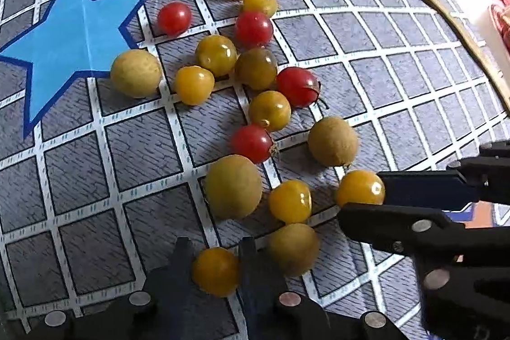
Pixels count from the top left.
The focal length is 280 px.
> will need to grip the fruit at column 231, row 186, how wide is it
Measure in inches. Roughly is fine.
Just about 1 inch.
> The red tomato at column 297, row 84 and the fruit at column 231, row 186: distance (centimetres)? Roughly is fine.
Just about 6 centimetres.
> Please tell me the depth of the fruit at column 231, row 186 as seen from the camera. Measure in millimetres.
113 millimetres from the camera.
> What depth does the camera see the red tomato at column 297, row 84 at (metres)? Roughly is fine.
The depth is 0.13 metres.
